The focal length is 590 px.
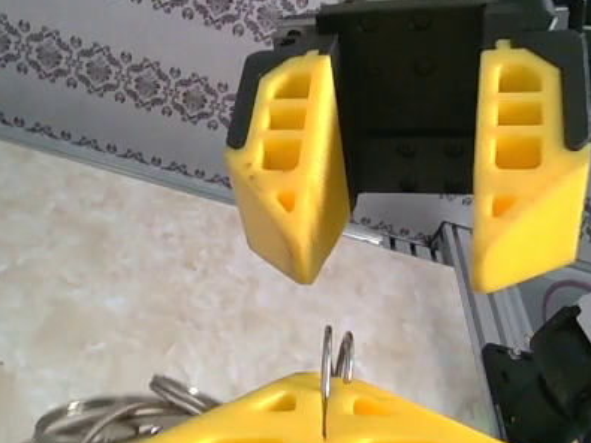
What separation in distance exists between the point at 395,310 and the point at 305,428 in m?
0.603

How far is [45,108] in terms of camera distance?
755 mm

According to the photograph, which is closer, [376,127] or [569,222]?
[569,222]

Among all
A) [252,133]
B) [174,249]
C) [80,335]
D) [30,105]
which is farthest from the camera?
[30,105]

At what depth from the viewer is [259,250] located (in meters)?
0.161

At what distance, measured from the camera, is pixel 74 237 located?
60.4 centimetres

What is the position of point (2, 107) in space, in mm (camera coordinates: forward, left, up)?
(757, 374, 147)

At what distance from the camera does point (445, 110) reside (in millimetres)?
189

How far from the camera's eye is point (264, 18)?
0.663 metres

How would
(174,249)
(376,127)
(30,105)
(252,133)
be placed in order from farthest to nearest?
(30,105) → (174,249) → (376,127) → (252,133)

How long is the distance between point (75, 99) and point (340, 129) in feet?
2.140

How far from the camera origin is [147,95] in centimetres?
73.3

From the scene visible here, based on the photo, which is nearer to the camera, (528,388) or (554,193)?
(554,193)

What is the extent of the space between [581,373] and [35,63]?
26.83 inches

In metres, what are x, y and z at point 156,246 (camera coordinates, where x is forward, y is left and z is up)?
(0.629, 0.146, -0.025)

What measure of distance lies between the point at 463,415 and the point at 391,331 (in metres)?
0.111

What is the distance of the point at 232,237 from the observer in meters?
0.675

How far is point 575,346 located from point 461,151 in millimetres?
386

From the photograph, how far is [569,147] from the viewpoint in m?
0.130

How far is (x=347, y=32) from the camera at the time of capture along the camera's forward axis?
0.179 metres

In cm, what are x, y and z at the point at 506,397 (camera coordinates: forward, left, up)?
(59.5, -21.4, -17.8)

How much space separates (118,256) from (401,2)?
1.600ft
